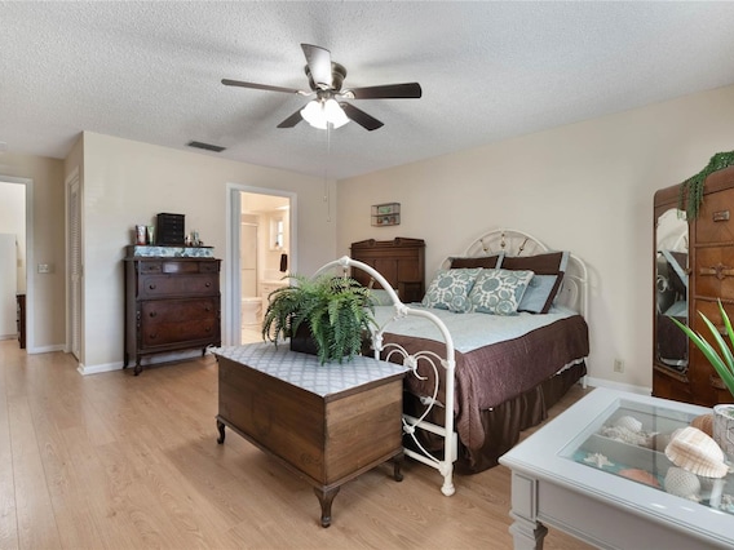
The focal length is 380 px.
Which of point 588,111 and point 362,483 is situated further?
point 588,111

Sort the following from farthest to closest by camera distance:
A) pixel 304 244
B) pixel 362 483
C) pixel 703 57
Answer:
pixel 304 244 → pixel 703 57 → pixel 362 483

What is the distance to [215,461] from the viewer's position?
2.17 metres

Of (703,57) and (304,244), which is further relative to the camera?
(304,244)

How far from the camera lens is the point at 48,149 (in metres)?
4.44

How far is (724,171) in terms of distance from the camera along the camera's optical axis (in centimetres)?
206

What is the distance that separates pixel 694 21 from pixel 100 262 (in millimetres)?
5069

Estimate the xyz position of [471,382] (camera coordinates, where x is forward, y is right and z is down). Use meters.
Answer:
(1.87, 0.53, 0.54)

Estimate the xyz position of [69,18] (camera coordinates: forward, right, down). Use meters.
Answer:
(2.03, -1.57, -1.35)

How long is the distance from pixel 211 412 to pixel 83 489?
99cm

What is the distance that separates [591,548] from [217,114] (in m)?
3.80

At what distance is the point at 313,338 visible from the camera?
206cm

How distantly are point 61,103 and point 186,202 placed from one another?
1526mm

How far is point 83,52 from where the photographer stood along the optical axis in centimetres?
234

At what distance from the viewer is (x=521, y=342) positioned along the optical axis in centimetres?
232

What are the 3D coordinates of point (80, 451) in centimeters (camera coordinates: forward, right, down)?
(231, -171, 106)

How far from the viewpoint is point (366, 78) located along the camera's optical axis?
2.61 meters

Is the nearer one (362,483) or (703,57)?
(362,483)

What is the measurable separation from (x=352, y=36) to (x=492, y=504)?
2.56 m

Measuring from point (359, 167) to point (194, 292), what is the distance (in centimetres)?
261

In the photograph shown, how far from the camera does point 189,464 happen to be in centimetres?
214

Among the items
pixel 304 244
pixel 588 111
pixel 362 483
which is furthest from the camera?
pixel 304 244

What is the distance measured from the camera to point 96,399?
316 cm
